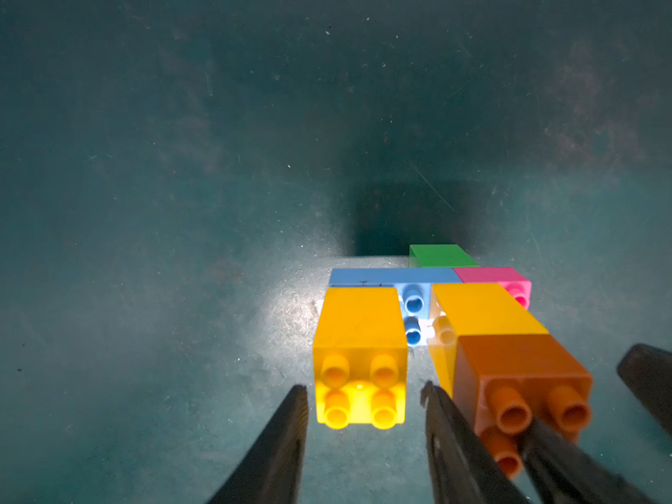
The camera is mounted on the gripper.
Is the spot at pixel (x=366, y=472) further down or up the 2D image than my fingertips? down
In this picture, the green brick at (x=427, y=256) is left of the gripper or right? right
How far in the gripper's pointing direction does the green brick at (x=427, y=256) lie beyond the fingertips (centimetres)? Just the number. 7.9
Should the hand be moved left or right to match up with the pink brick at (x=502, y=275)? right
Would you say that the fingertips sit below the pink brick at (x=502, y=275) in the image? yes
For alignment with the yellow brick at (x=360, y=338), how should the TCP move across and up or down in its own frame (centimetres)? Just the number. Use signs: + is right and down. -0.2, -2.0
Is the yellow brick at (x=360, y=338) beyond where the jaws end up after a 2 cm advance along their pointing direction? no
